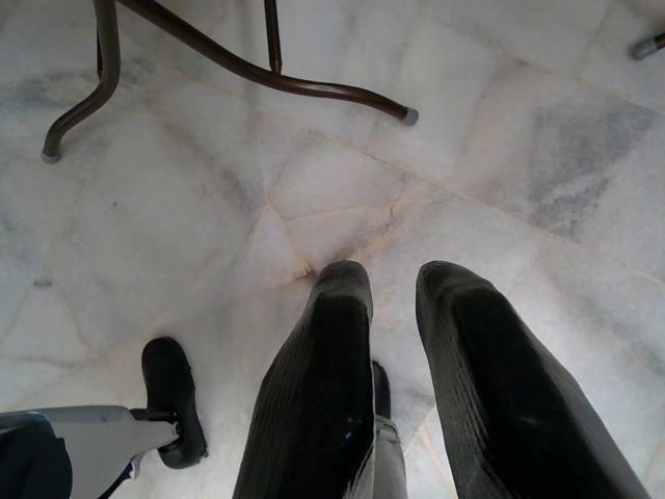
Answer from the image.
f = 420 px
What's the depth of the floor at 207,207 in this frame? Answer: 0.707 m
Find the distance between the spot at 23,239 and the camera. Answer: 0.732 m
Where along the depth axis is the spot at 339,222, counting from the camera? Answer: 0.682 m
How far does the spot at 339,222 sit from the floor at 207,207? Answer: 0.225 m
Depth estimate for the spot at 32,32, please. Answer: 0.829 m
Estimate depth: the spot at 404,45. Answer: 0.723 m
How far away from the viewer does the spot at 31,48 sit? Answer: 0.820 m
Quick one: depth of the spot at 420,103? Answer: 0.703 m
